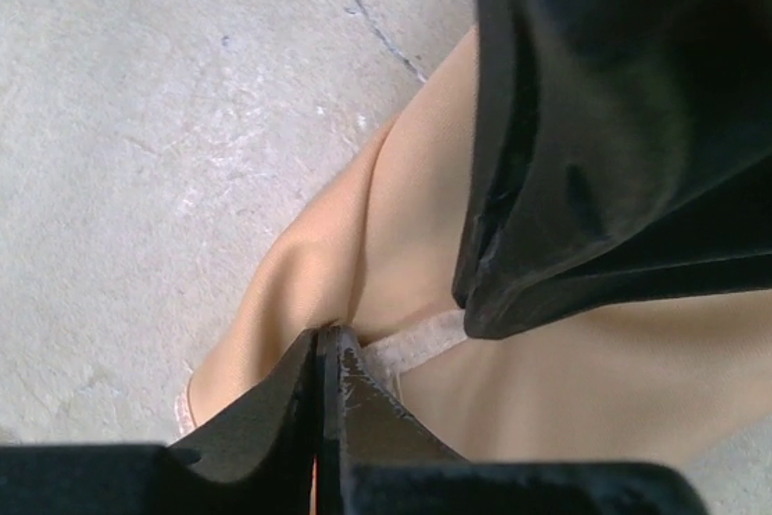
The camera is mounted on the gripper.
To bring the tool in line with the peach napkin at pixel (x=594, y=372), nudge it right.
